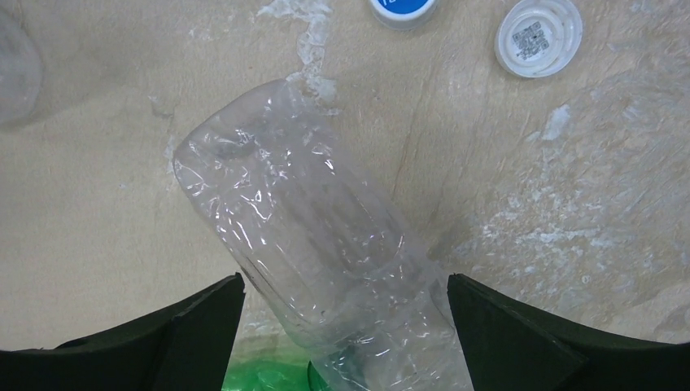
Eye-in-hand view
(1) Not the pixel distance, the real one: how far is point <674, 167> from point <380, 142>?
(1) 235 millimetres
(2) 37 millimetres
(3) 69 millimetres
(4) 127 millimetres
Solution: 4
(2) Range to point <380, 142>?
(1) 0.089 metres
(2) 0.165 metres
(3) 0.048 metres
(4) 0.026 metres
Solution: 2
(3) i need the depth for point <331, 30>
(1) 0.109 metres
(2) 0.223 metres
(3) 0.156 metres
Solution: 3
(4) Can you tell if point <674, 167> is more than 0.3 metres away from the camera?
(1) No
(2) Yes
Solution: 1
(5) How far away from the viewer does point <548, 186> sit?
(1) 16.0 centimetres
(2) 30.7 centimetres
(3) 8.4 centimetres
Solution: 1
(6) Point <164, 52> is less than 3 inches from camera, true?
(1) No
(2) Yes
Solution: 1
